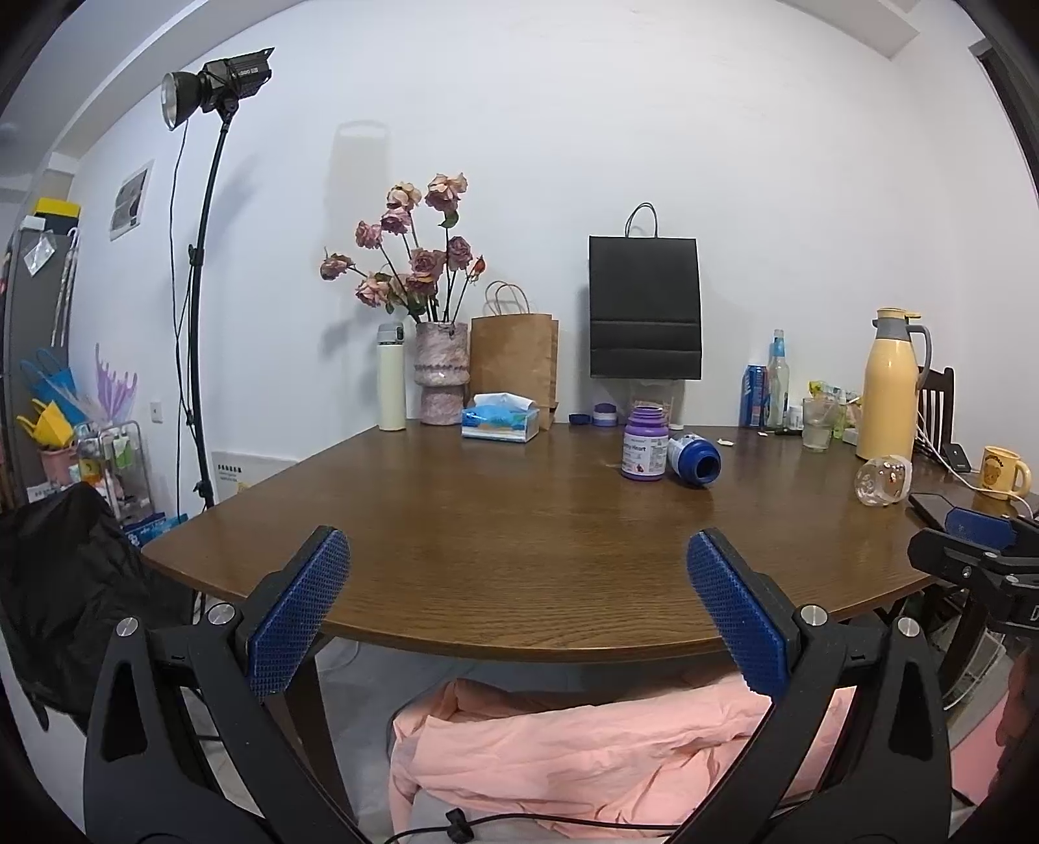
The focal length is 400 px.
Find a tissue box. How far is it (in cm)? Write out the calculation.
Position in the image: (506, 417)
Opposite edges: (461, 414), (538, 419)
Size in the image = √((538 − 461)² + (419 − 414)²) = 77 px
Actual size ≈ 14.9 cm
Depth = focal length × actual size ÷ size in the image = 400 × 14.9 ÷ 77 = 77.4 cm
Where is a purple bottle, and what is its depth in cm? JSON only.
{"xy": [643, 461], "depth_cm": 52.4}
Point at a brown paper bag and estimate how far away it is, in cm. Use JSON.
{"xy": [513, 350], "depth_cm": 91.3}
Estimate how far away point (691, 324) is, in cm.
80.0
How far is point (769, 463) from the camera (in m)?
0.600
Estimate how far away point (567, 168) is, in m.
0.890
